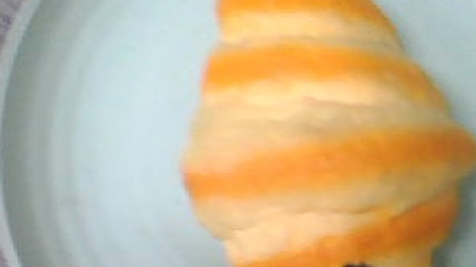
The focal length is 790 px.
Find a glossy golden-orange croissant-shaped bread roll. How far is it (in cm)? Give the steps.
Pixel: (327, 159)
Opposite edges: (206, 225), (422, 71)
Apparent size = sqrt((422 - 206)^2 + (225 - 71)^2) = 265 px
Actual size: about 7.8 cm
Depth = focal length * actual size / apparent size = 790 * 7.8 / 265 = 23.3 cm
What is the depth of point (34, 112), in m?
0.264
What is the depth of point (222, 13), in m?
0.250
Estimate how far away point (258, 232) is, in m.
0.224
